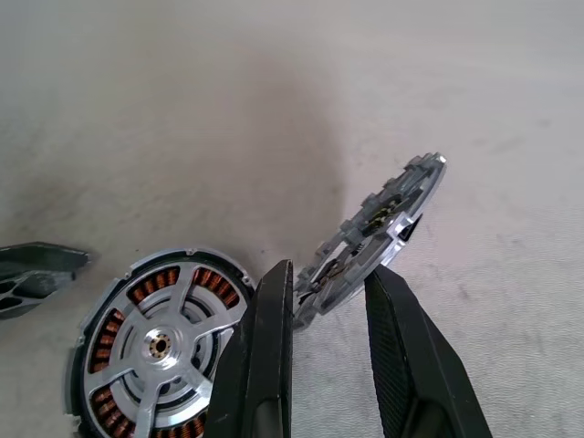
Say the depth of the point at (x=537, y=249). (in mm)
175 mm
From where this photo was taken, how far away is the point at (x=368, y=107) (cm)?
23.8 cm
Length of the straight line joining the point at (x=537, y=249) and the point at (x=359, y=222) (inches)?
4.6 in
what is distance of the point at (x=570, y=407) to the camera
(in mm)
144 mm
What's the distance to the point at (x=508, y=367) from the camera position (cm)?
15.2 cm
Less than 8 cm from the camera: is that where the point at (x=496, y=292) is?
No
